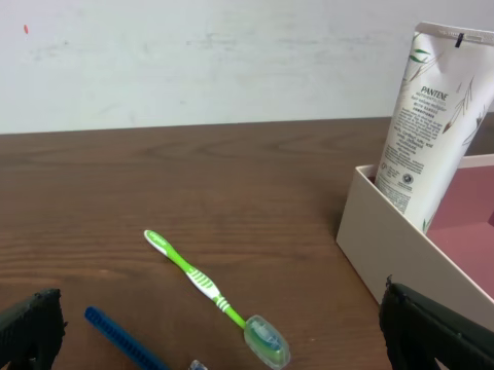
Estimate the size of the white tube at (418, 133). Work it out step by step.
Actual span ≈ 12.3 cm
Opposite edges: (386, 195), (473, 30)
Span in the image = sqrt((473 - 386)^2 + (195 - 30)^2) = 187 px
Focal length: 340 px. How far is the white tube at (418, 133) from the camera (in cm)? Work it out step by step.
Distance from the camera = focal length * actual span / span in the image = 340 * 12.3 / 187 = 22.4 cm
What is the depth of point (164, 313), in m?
0.28
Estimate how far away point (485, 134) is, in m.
0.58
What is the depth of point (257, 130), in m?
0.59
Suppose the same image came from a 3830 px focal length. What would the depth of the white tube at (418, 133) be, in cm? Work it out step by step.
Distance from the camera = focal length * actual span / span in the image = 3830 * 12.3 / 187 = 251.9 cm
